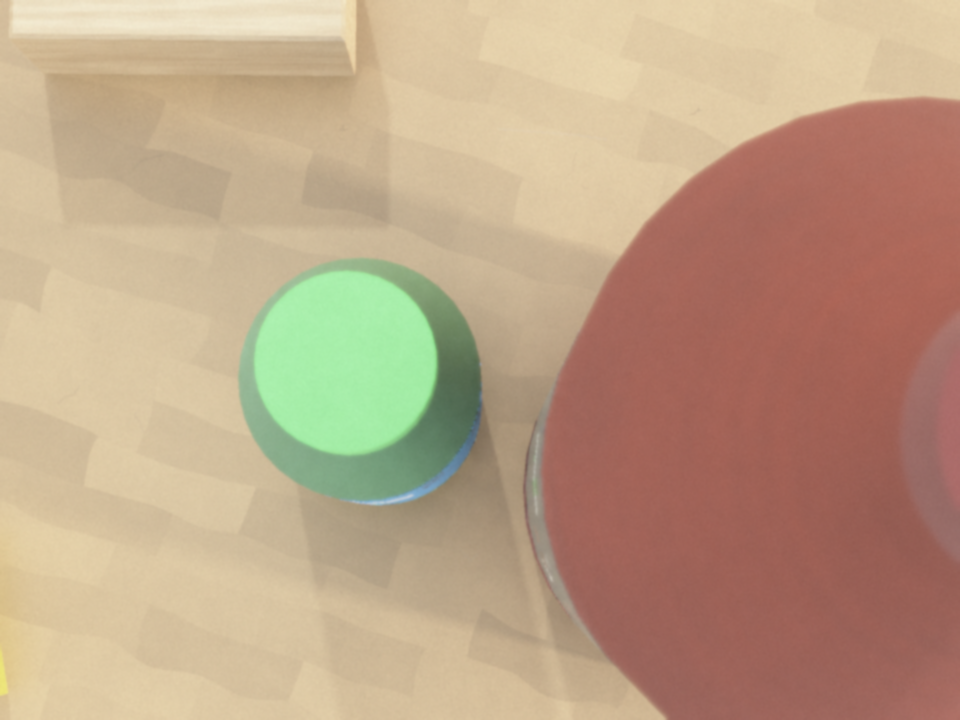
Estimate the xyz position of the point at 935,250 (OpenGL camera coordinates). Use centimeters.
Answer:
(4.6, 1.1, -21.9)

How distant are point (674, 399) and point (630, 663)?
36 millimetres

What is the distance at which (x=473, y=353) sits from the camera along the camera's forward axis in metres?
0.40

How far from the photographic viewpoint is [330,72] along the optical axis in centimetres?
49.5

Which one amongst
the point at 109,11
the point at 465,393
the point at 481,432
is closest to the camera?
the point at 465,393

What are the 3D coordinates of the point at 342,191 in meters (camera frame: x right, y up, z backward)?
(-0.031, 0.039, -0.497)

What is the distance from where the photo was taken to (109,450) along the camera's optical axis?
1.617 feet

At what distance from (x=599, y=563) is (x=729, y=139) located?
10.18 inches

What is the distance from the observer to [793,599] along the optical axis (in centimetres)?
22.5

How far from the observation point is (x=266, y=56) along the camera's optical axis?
1.569 ft

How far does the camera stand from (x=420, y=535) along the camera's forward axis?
0.49 metres

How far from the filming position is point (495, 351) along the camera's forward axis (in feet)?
1.62

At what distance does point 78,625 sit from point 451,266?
117 mm

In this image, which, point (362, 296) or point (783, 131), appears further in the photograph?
point (362, 296)

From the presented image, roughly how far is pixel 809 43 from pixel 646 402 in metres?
0.27

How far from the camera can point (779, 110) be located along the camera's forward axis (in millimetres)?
499

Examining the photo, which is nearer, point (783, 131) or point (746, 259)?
point (746, 259)

